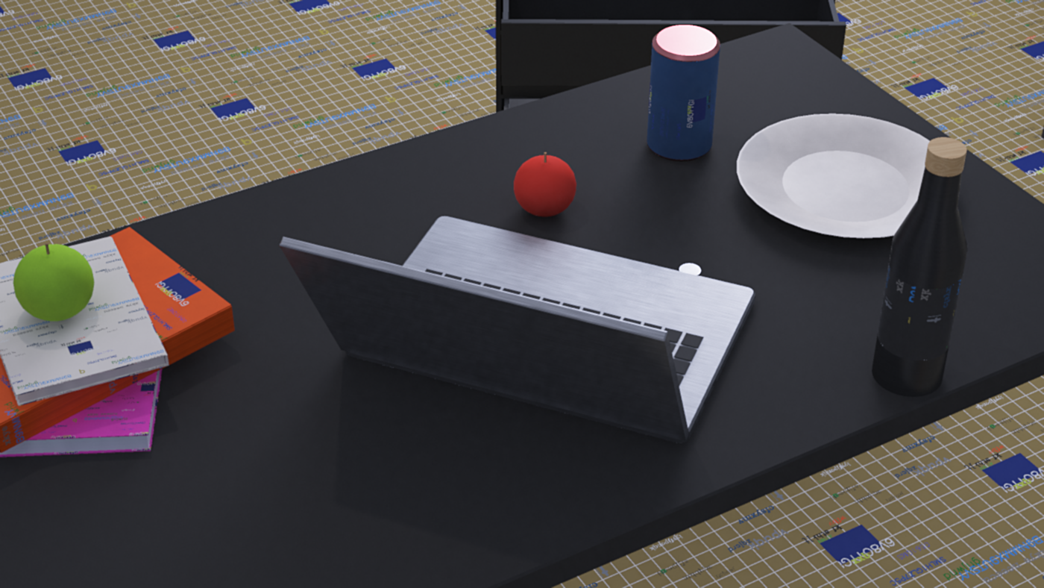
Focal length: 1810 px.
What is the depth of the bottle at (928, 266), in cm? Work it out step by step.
Real size ≈ 5.8 cm
Opposite edges: (889, 259), (962, 273)
Size in pixels = √((962 - 889)² + (273 - 259)²) = 74 px
Distance from the camera = focal length × real size / size in pixels = 1810 × 5.8 / 74 = 141.9 cm
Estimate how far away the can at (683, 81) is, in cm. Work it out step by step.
Real size ≈ 13.4 cm
Opposite edges: (679, 161), (687, 25)
Size in pixels = √((687 - 679)² + (161 - 25)²) = 136 px
Distance from the camera = focal length × real size / size in pixels = 1810 × 13.4 / 136 = 178.3 cm
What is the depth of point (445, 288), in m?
1.359
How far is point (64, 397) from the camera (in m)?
1.464
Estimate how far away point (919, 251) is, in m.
1.446
